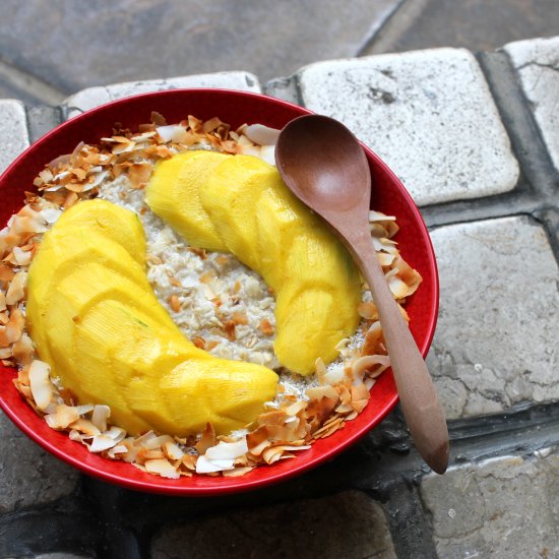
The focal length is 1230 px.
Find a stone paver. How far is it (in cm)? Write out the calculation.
Pixel: (421, 120)
Opposite edges: (317, 63), (516, 173)
Size in pixels = sqrt((516 - 317)**2 + (173 - 63)**2) = 227 px
True size ~ 11.5 cm
Distance from the camera = focal length * true size / size in pixels = 1230 * 11.5 / 227 = 62.3 cm
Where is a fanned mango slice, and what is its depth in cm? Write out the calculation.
Pixel: (128, 333)
Opposite edges: (43, 240), (222, 431)
Size in pixels = sqrt((222 - 43)**2 + (431 - 240)**2) = 262 px
True size ~ 10.5 cm
Distance from the camera = focal length * true size / size in pixels = 1230 * 10.5 / 262 = 49.3 cm
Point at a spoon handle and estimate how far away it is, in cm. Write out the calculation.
Pixel: (406, 365)
Opposite edges: (361, 237), (442, 473)
Size in pixels = sqrt((442 - 361)**2 + (473 - 237)**2) = 250 px
True size ~ 9.7 cm
Distance from the camera = focal length * true size / size in pixels = 1230 * 9.7 / 250 = 47.7 cm
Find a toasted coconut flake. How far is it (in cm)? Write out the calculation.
Pixel: (41, 383)
Opposite edges: (37, 359), (45, 409)
Size in pixels = sqrt((45 - 37)**2 + (409 - 359)**2) = 51 px
True size ~ 2.0 cm
Distance from the camera = focal length * true size / size in pixels = 1230 * 2.0 / 51 = 48.2 cm
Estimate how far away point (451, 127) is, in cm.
62.3
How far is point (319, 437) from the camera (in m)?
0.49
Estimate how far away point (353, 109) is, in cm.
62.2
